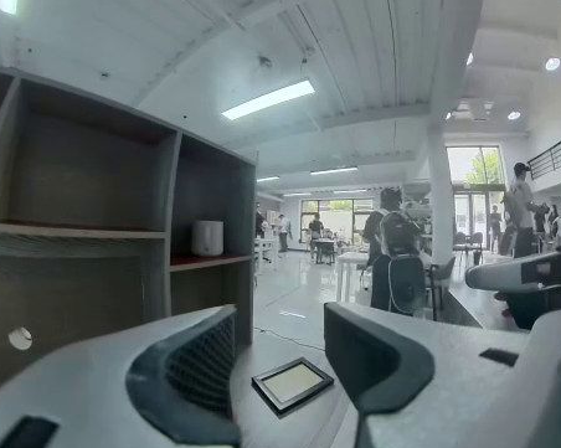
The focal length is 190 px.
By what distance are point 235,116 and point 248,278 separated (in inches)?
88.33

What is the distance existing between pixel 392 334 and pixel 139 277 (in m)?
0.505

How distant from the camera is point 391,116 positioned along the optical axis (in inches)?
88.10

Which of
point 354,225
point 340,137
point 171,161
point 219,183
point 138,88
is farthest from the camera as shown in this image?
point 354,225

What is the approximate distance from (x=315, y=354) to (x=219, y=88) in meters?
2.817

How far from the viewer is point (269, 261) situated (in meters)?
4.345

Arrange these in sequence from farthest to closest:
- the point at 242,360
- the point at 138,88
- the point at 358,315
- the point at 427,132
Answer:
1. the point at 427,132
2. the point at 138,88
3. the point at 242,360
4. the point at 358,315

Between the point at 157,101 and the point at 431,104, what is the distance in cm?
390.2

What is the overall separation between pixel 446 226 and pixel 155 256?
3228mm

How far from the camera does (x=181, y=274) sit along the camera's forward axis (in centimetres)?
48.6

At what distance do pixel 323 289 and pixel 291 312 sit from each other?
3.602 ft

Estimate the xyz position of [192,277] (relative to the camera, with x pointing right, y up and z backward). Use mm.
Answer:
(-258, -160, -517)

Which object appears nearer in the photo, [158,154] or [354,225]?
[158,154]

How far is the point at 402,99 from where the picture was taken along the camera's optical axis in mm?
2022

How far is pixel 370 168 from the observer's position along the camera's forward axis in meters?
4.003

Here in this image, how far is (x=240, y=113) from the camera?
80.98 inches

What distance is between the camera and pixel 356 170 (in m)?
4.112

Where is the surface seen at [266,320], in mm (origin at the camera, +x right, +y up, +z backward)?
(-164, -1125, -2047)

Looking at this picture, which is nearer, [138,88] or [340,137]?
[138,88]

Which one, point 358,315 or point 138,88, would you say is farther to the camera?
point 138,88

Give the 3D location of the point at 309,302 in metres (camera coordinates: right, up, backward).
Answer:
(0.428, -1.157, -2.650)

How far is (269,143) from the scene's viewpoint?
3.485 m

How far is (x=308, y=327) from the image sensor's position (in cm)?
192.0
